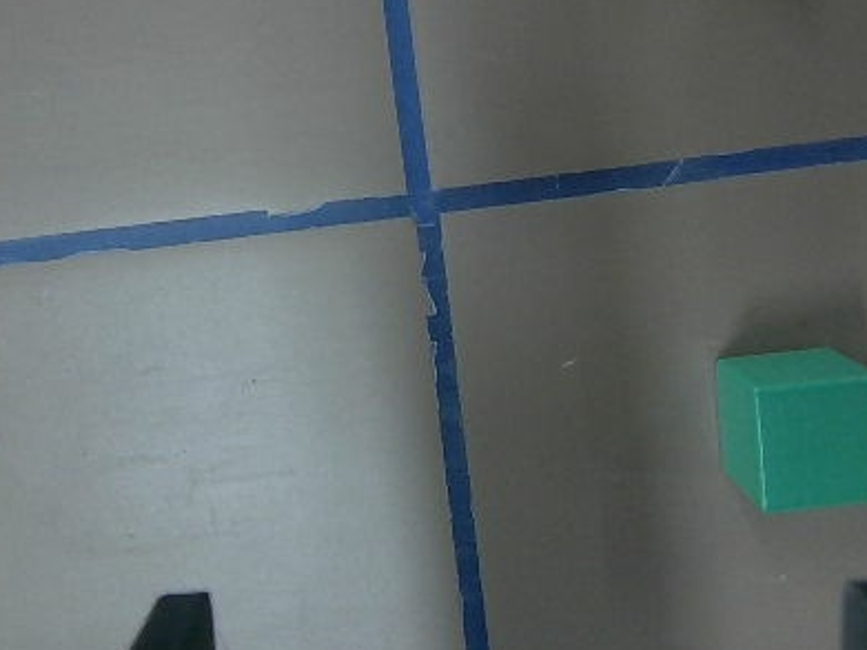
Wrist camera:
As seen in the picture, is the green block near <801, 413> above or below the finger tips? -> above
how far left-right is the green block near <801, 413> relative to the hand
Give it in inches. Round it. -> right: 5
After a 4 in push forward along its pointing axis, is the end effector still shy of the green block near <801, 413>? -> yes
